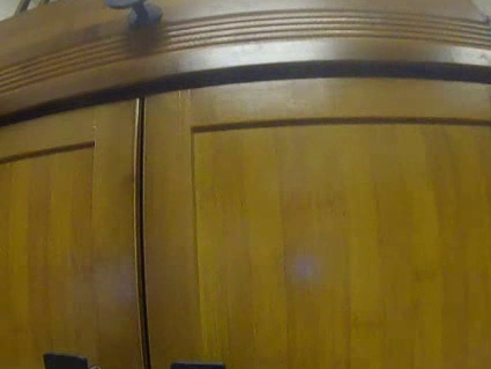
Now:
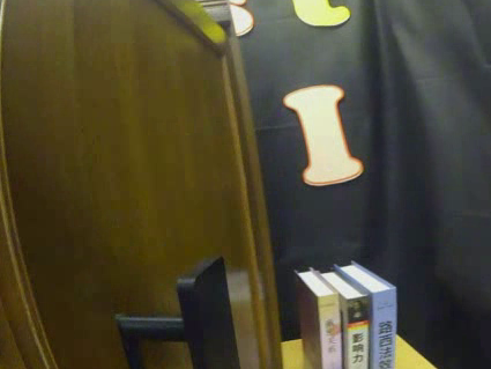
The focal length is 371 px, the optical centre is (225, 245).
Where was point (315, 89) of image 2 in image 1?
hidden
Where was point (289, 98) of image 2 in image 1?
hidden
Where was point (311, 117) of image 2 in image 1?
hidden
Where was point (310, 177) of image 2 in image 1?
hidden
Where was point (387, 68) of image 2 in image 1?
out of view
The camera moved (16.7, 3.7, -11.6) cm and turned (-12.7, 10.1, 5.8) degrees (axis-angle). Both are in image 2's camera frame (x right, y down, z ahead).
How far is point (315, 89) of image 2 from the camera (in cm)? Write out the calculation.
In image 1: hidden, so can't triangulate
Depth: about 94.9 cm
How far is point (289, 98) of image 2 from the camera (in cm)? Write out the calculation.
In image 1: hidden, so can't triangulate
Depth: about 96.2 cm
